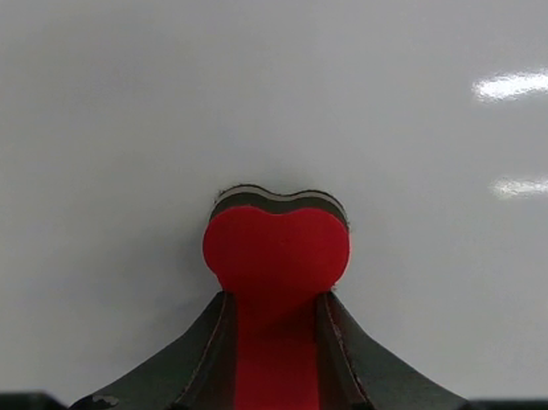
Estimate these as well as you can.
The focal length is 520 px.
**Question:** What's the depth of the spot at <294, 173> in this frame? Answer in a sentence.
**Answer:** I'd estimate 14.3cm.

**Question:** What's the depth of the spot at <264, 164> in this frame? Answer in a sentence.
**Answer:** I'd estimate 14.3cm.

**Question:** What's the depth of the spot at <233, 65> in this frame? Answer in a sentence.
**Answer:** I'd estimate 13.5cm.

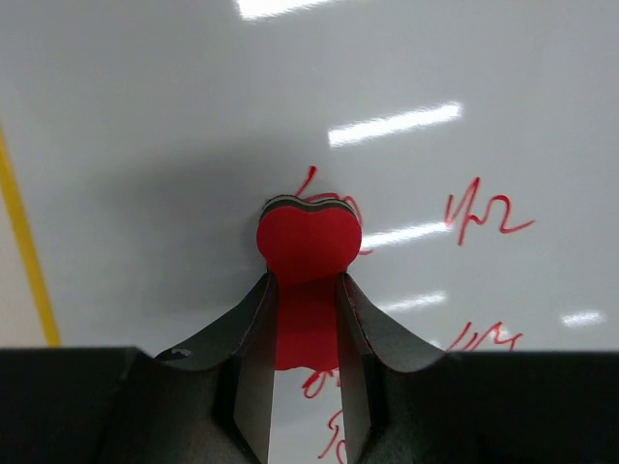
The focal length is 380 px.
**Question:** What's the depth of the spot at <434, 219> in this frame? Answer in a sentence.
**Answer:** I'd estimate 15.2cm.

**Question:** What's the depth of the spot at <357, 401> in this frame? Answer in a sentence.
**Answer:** I'd estimate 8.0cm.

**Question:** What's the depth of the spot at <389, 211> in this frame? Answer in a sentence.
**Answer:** I'd estimate 15.0cm.

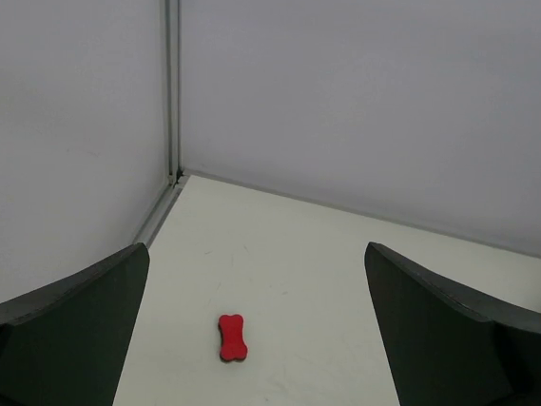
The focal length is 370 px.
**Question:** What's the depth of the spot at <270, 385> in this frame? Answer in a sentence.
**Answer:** I'd estimate 52.5cm.

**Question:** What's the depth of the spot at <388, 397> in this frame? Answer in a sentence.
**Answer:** I'd estimate 53.8cm.

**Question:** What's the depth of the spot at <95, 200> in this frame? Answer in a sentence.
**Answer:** I'd estimate 56.3cm.

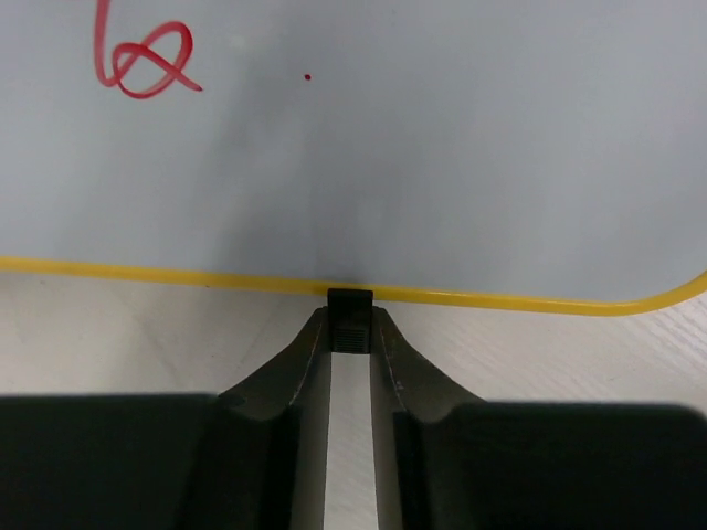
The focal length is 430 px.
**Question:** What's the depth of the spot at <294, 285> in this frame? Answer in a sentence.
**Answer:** I'd estimate 16.2cm.

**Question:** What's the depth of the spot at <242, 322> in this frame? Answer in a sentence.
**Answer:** I'd estimate 16.4cm.

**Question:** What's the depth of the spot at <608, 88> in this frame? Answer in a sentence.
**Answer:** I'd estimate 13.1cm.

